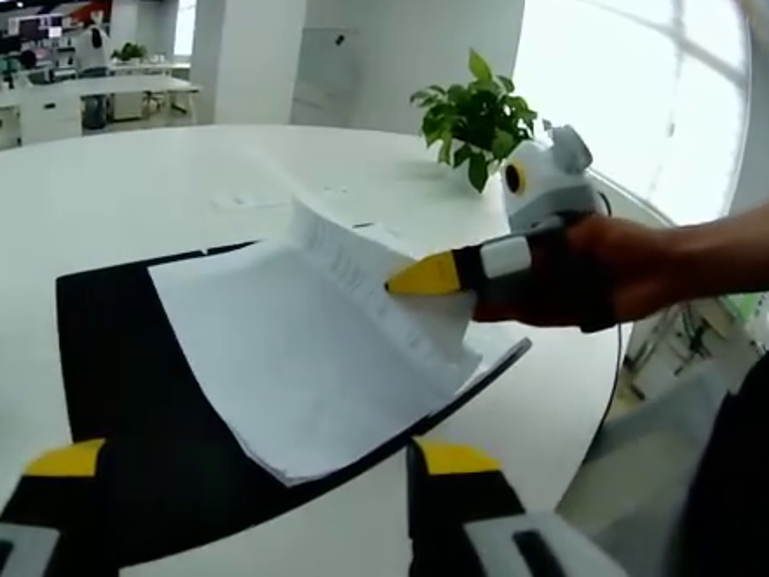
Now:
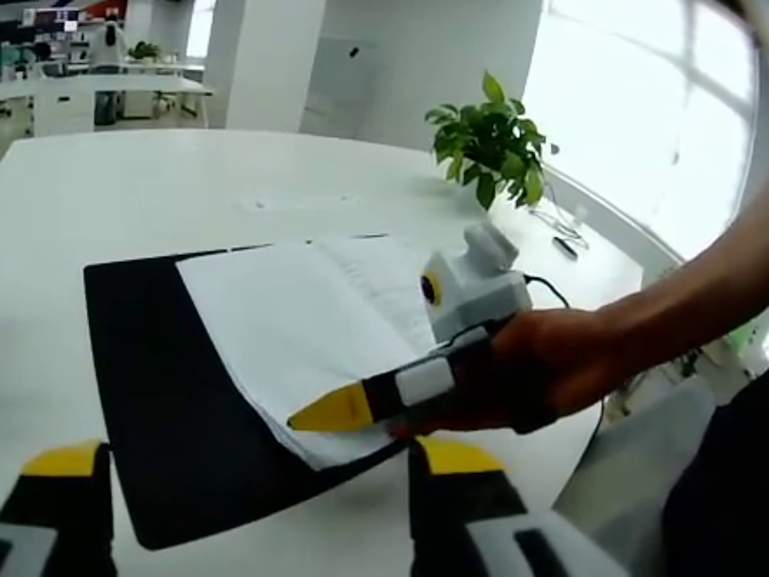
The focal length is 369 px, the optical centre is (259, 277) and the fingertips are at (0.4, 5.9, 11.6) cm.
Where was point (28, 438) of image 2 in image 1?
[2, 453]
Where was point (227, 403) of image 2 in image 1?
[198, 411]
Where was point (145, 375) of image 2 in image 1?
[113, 387]
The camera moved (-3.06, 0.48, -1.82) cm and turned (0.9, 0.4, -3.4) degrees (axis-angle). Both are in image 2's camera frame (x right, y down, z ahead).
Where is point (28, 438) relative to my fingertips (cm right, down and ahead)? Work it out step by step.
Match in image 1: (2, 453)
Lens distortion: too large to triangulate
Depth ≈ 21.6 cm
Right of the camera ≈ -17.2 cm
Down from the camera ≈ 12.0 cm
From the fingertips = (right, down, depth) − fingertips = (-17.2, 12.0, 21.6) − (0.4, 5.9, 11.6) = (-17.6, 6.1, 10.0) cm
If I closed now, would that point be between the fingertips? no
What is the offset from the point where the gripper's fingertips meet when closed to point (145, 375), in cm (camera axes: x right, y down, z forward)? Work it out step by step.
Match in image 1: (113, 387)
Lens distortion: too large to triangulate
Depth ≈ 29.2 cm
Right of the camera ≈ -9.6 cm
Down from the camera ≈ 8.3 cm
From the fingertips = (right, down, depth) − fingertips = (-9.6, 8.3, 29.2) − (0.4, 5.9, 11.6) = (-10.0, 2.4, 17.6) cm
If I closed now, would that point be between the fingertips? no
